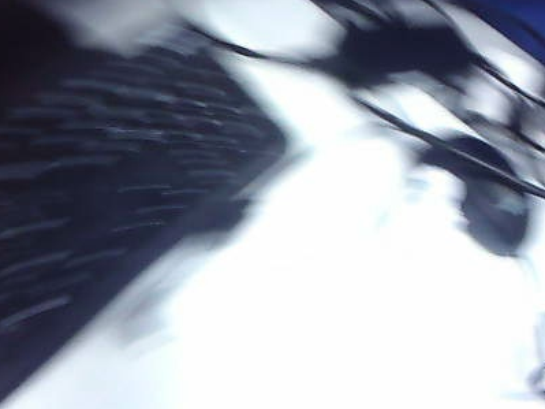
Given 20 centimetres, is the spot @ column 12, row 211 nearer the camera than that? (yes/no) no
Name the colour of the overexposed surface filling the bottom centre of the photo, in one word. White
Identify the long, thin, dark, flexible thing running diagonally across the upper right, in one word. Cable
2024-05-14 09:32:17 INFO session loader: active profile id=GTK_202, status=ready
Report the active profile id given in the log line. The active profile id is GTK_202.
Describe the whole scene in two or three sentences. The photo is badly blurred, with a bright, overexposed surface across the middle and bottom. A large dark shape with pale streaks fills the left side, while dark cords and rounded dark objects sit at the upper right. A patch of deep blue shows in the top right corner.
